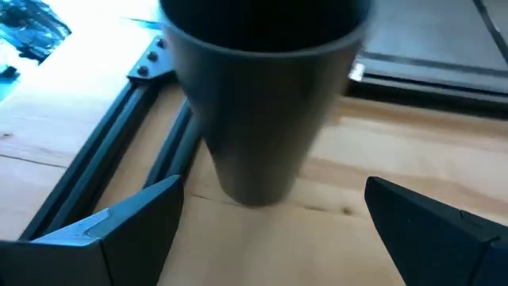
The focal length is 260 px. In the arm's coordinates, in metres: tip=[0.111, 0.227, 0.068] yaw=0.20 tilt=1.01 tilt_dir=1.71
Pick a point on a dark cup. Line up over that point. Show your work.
Dark cup: pixel (262, 94)
Going straight down, the gripper lands at: (261, 243)
Offset right in the picture ≈ -0.012 m
Offset up in the picture ≈ 0.011 m
Picture right, in the arm's axes = (cos(yaw), sin(yaw)) = (cos(0.20), sin(0.20)) = (0.980, 0.199)
Picture up, in the arm's axes = (-sin(yaw), cos(yaw)) = (-0.199, 0.980)
Move = offset right × picture right + offset up × picture up = -0.012 × (0.980, 0.199) + 0.011 × (-0.199, 0.980) = (-0.014, 0.008) m
New position = tip + move = (0.111, 0.227) + (-0.014, 0.008) = (0.097, 0.235) m
Length of the move = √((-0.014)² + 0.008²) = 0.016 m
Lined up already (within 0.02 m)? 0.016 < 0.02, so yes
